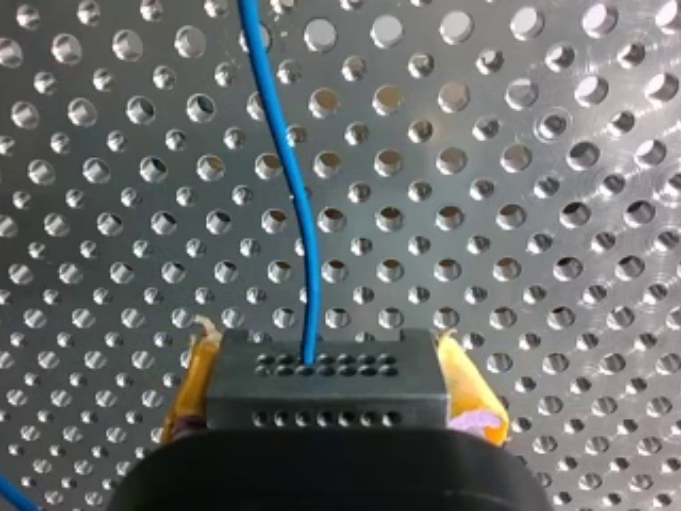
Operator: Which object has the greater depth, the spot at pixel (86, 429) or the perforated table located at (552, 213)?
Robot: the spot at pixel (86, 429)
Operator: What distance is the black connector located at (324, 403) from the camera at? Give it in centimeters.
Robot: ~10.5 centimeters
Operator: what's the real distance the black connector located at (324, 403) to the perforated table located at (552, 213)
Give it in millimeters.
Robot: ~138 millimeters
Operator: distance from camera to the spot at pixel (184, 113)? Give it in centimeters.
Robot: ~20.9 centimeters
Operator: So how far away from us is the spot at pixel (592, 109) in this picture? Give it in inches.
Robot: ~7.9 inches
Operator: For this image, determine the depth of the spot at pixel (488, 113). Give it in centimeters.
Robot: ~20.3 centimeters
